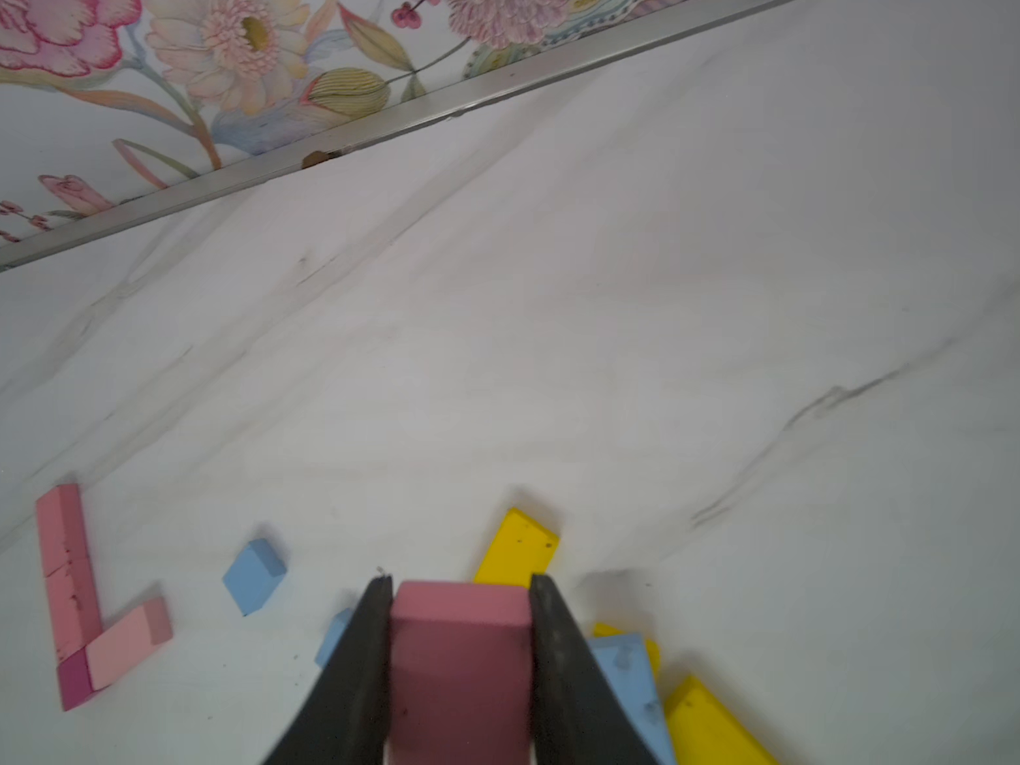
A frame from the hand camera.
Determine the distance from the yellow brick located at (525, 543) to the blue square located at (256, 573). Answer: around 17.9 centimeters
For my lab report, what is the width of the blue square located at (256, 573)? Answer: around 3.3 centimeters
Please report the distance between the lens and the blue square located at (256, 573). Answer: around 28.5 centimeters
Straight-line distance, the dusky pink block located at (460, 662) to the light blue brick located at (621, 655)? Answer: around 15.8 centimeters
